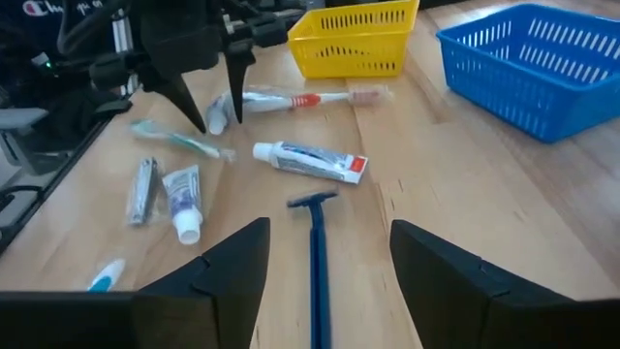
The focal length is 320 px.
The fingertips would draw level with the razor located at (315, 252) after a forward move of 8.5 centimetres.
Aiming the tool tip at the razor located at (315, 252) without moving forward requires 0.6 centimetres left and 6.7 centimetres down.
